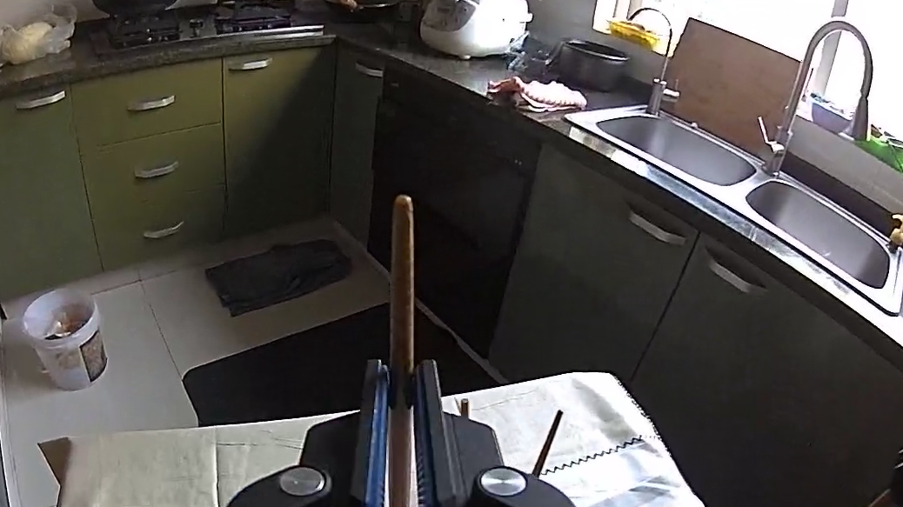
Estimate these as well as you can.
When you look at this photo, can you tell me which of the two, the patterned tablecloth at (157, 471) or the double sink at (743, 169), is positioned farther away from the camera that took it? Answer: The double sink
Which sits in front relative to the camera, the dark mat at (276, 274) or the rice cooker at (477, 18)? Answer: The rice cooker
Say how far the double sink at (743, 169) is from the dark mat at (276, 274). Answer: 146.6 cm
